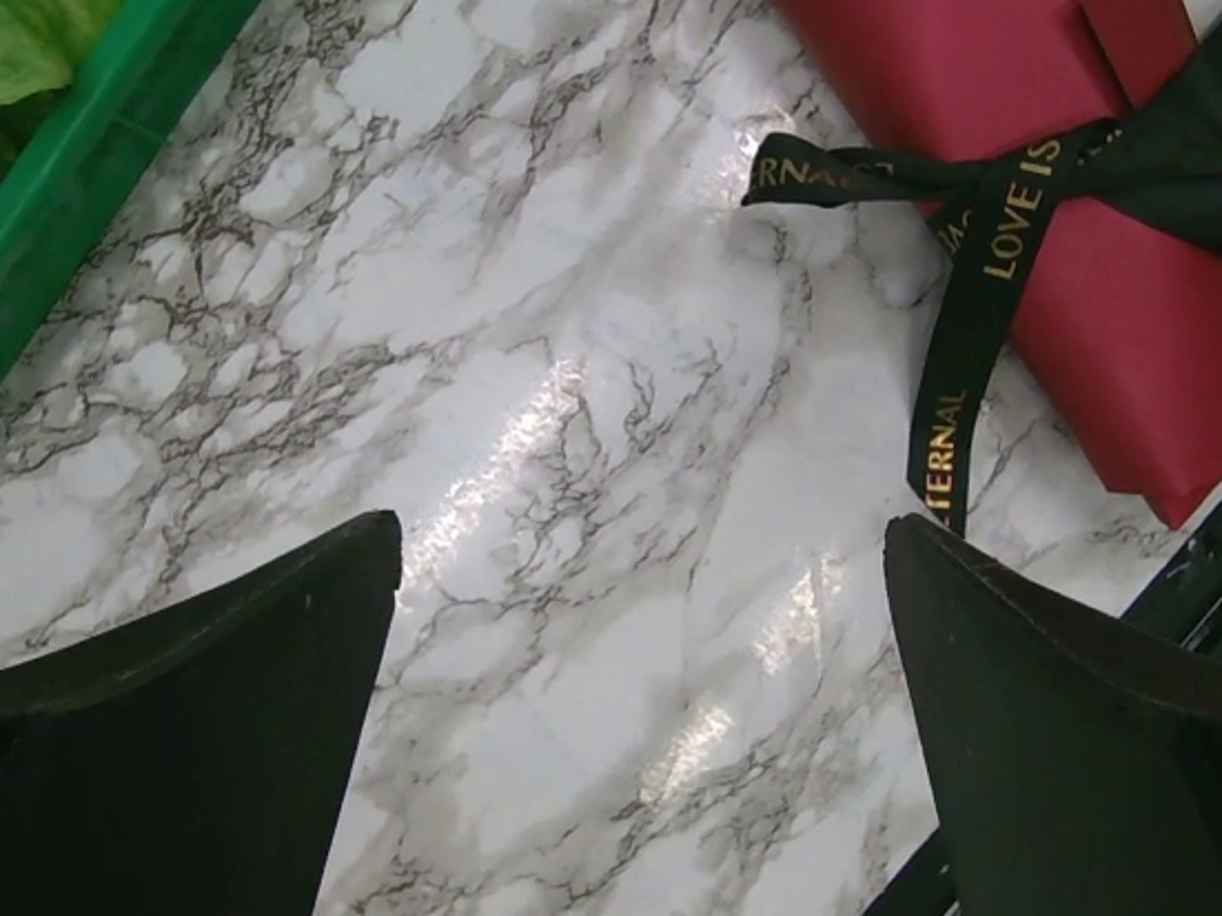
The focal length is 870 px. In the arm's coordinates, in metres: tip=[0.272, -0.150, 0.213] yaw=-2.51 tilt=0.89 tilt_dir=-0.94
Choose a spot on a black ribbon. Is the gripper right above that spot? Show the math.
Black ribbon: at (1169, 163)
Going straight down, the gripper lands at: (657, 480)
Error right in the image ≈ 0.164 m
Error up in the image ≈ 0.103 m
Image right, in the arm's axes = (cos(yaw), sin(yaw)) = (cos(-2.51), sin(-2.51)) = (-0.807, -0.590)
Image up, in the arm's axes = (-sin(yaw), cos(yaw)) = (0.590, -0.807)
Move = error right * image right + error up * image up = 0.164 * (-0.807, -0.590) + 0.103 * (0.590, -0.807) = (-0.072, -0.180) m
Target = tip + move = (0.272, -0.150) + (-0.072, -0.180) = (0.200, -0.330) m
Distance to move = sqrt((-0.072)^2 + (-0.180)^2) = 0.194 m
Lined up (within 0.02 m)? 0.194 >= 0.02, so no
